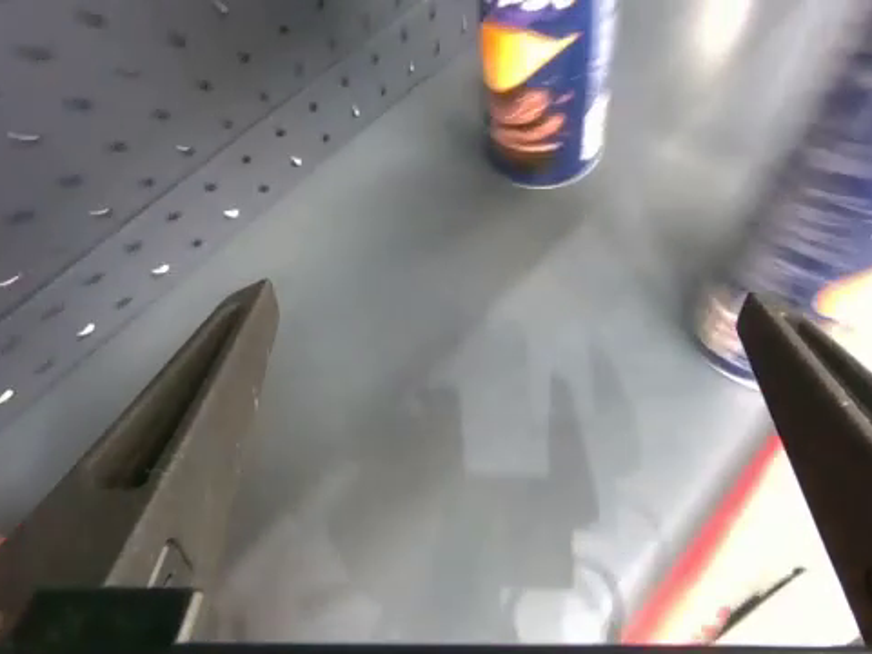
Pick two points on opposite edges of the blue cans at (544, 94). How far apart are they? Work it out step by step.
Physical size: about 6.1 cm
Endpoints: (485, 94), (605, 94)
Size in pixels = 605 - 485 = 120 px
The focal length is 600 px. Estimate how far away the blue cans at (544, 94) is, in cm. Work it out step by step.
Depth = focal length * physical size / size in pixels = 600 * 6.1 / 120 = 30.5 cm
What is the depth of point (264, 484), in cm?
29.3
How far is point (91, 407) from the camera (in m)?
0.324
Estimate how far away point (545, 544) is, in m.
0.261
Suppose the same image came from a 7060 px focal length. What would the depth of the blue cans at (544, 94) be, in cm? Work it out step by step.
Depth = focal length * physical size / size in pixels = 7060 * 6.1 / 120 = 358.9 cm
